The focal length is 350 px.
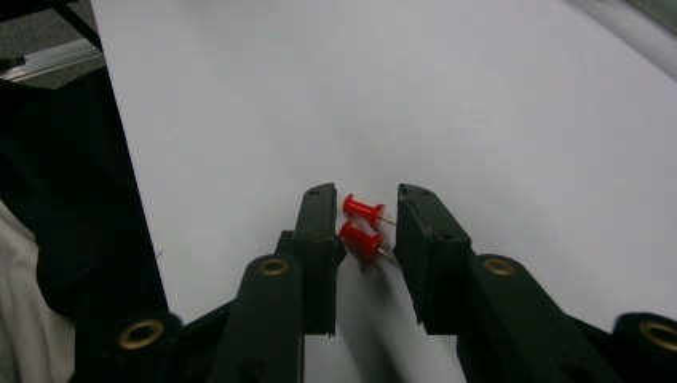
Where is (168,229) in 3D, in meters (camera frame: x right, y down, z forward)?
(-0.059, 0.013, 0.120)

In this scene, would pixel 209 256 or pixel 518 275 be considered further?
pixel 209 256

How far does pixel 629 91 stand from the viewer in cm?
14.2

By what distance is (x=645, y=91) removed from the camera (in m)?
0.142

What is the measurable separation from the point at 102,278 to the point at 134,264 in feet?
0.042

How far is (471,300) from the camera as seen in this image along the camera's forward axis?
6.4 cm

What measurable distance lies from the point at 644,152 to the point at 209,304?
164mm

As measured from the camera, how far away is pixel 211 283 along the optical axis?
111 mm

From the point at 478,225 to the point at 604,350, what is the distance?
0.062 m

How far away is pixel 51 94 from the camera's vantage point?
0.249 m

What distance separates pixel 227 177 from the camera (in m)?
0.128

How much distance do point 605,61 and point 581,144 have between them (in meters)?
0.050

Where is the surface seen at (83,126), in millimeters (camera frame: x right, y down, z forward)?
(-167, -42, 227)

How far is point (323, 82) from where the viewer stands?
5.83 inches

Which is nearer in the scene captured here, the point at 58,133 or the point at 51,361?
the point at 51,361

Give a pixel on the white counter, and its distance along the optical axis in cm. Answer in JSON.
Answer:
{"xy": [494, 120], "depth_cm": 13.7}

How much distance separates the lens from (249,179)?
0.419 ft

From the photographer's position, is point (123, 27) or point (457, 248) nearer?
point (457, 248)
